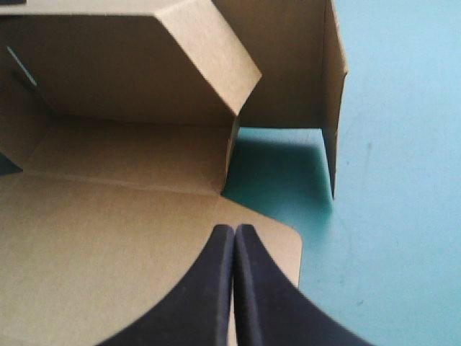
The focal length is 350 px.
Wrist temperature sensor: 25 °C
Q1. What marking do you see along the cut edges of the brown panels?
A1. Small, evenly spaced light specks

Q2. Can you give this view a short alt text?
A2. Open brown cardboard flaps on a teal surface, with a dark gripper at the bottom edge.

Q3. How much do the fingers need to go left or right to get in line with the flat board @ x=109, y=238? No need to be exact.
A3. 13 cm left

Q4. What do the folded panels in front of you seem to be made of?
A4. Brown cardboard

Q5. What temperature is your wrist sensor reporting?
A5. My wrist sensor is reporting 25 °C.

